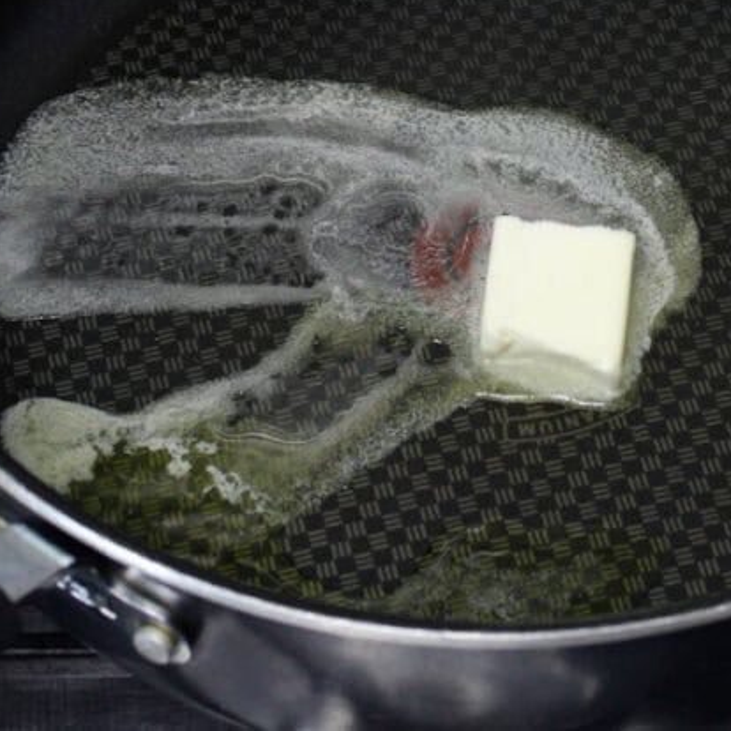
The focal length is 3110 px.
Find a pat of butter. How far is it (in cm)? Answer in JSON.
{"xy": [558, 308], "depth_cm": 75.6}
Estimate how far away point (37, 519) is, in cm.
66.2
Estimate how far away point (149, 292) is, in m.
0.79
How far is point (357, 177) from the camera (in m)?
0.81
